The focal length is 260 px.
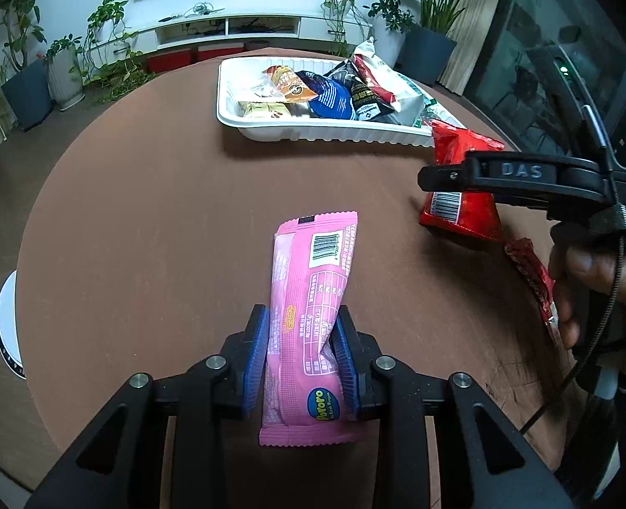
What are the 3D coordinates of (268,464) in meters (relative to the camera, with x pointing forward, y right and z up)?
(0.089, -0.019, -0.097)

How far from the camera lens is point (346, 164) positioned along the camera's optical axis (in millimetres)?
207

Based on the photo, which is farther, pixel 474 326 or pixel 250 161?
pixel 250 161

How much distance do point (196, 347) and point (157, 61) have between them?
1.961 metres

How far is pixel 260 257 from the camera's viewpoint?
0.148 meters

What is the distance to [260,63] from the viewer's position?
263 millimetres

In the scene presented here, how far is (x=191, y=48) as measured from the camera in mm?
1189

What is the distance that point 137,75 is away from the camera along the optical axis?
106.5 cm

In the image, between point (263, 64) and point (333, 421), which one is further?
point (263, 64)

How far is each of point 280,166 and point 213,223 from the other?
7.1 centimetres

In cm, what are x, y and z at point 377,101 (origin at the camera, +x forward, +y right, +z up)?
(22.7, 6.8, 15.5)

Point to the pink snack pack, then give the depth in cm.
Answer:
[308,315], 10.8 cm

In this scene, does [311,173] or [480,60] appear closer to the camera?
[311,173]

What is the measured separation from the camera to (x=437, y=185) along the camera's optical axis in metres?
0.153

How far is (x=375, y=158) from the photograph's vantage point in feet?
0.722

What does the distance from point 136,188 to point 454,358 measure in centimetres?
24.8

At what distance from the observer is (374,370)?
75 millimetres

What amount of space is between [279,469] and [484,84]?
9.407ft
